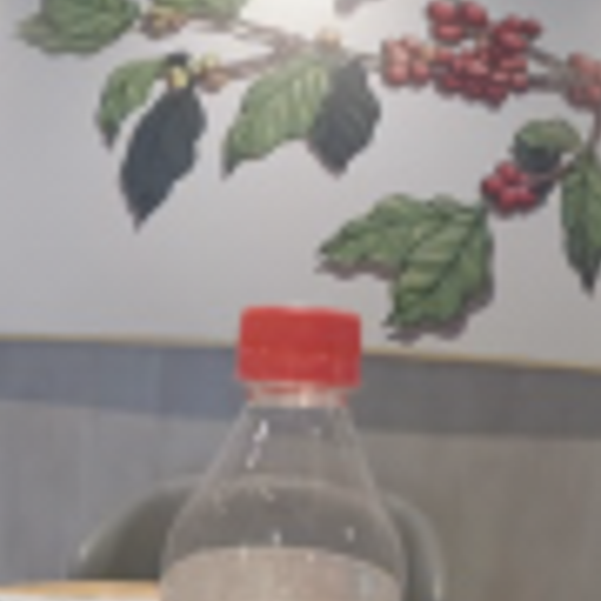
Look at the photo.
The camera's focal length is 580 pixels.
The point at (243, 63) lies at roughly 51 inches from the camera.
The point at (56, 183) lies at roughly 52 inches from the camera.
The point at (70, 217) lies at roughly 51 inches from the camera.
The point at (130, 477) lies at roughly 50 inches from the camera.
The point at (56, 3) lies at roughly 54 inches from the camera.
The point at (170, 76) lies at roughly 51 inches from the camera.
